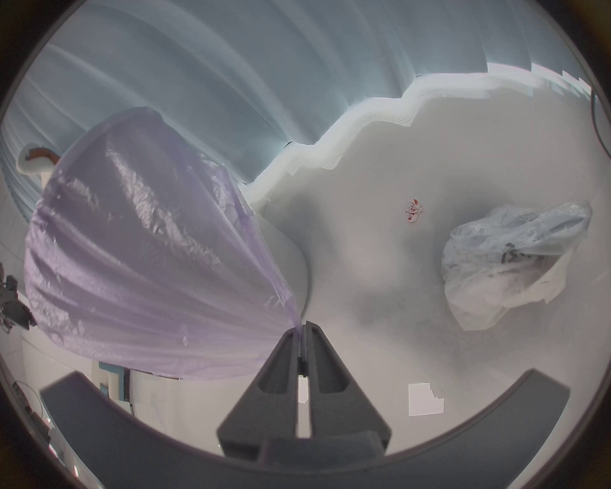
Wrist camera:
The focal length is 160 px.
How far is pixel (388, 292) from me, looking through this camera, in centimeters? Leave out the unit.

15.0

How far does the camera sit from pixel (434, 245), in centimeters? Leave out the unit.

13.9

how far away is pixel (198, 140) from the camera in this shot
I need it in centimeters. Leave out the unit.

30.7

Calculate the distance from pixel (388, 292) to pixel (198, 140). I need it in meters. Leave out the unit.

0.471

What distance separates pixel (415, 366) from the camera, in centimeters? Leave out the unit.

10.4

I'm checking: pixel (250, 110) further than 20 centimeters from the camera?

Yes.

